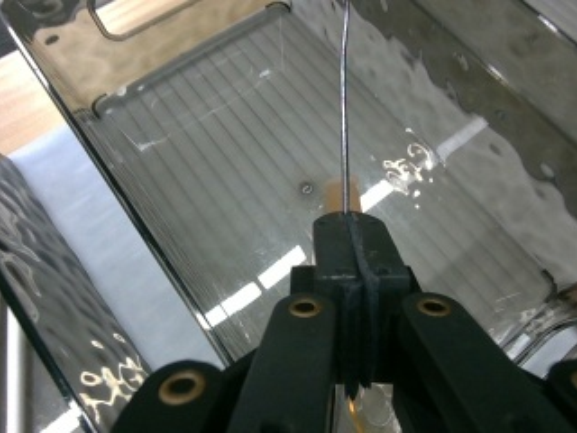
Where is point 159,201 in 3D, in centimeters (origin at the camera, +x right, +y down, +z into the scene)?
(-7.2, -0.9, 22.5)

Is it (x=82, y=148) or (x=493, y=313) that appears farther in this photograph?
(x=82, y=148)

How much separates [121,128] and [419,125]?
0.178 m

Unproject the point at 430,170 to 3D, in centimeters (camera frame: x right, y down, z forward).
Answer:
(8.3, -2.7, 22.4)

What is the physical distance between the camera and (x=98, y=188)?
230 millimetres

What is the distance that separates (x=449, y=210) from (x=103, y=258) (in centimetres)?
19.1

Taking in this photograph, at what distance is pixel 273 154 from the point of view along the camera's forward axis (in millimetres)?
232

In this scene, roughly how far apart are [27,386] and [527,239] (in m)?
0.259

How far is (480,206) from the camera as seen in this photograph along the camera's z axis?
21.5cm

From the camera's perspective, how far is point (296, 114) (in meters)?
0.242

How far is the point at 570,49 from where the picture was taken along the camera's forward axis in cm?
16.1

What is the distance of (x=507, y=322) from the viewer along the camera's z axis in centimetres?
19.3

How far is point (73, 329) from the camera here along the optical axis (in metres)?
0.154

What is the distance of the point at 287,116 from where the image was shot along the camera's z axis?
9.52 inches

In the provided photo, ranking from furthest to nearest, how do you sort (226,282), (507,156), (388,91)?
1. (388,91)
2. (226,282)
3. (507,156)

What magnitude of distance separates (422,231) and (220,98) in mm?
147

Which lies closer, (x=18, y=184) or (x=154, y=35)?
(x=18, y=184)
